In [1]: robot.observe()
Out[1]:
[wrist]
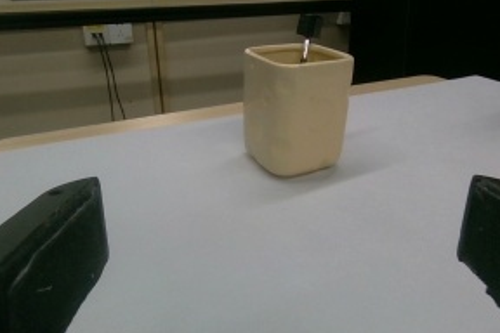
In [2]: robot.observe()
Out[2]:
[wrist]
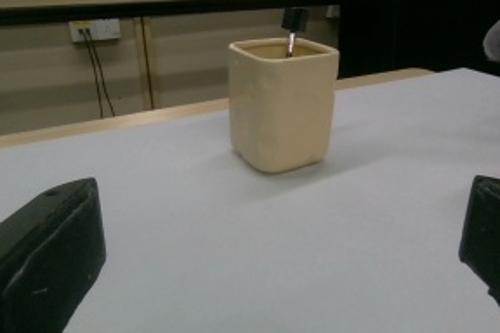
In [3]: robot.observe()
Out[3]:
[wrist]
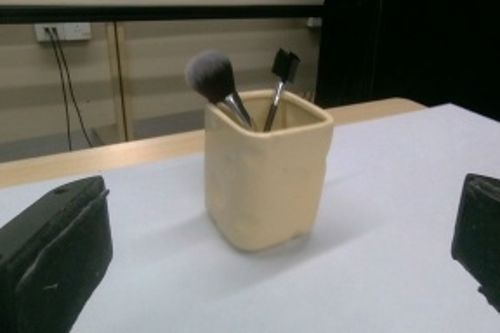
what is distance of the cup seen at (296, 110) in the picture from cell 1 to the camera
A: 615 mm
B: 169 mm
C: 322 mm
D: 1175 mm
C
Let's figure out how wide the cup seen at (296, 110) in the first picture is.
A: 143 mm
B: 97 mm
B
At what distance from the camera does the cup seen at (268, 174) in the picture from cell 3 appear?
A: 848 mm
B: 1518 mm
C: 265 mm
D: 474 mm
C
